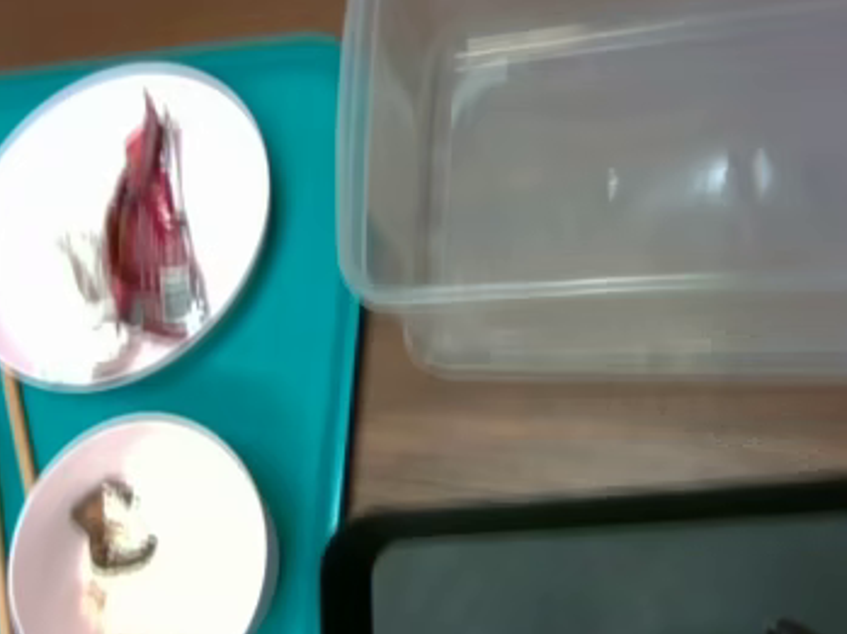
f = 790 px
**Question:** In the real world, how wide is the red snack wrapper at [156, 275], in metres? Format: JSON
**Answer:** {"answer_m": 0.040}

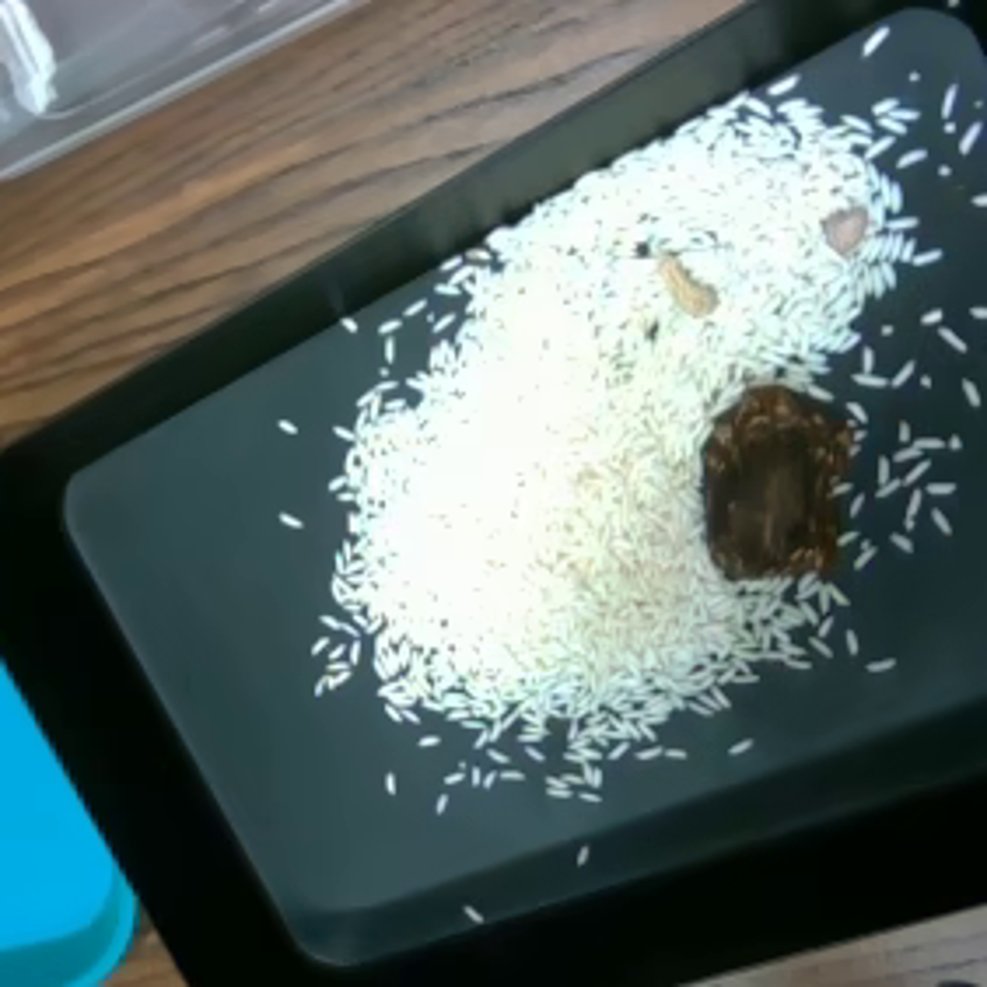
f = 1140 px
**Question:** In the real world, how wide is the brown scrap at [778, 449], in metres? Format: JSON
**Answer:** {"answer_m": 0.029}

